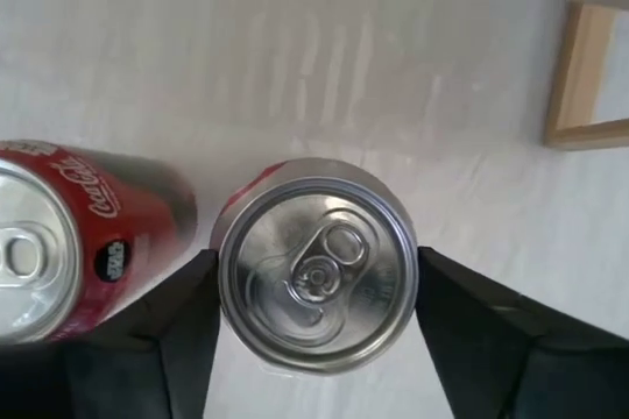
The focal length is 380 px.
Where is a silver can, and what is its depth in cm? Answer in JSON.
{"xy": [313, 238], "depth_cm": 10.0}
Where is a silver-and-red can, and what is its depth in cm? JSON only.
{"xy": [52, 225], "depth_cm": 9.6}
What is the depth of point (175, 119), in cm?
21.3
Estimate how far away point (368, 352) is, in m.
0.10
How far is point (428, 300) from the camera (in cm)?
9.7
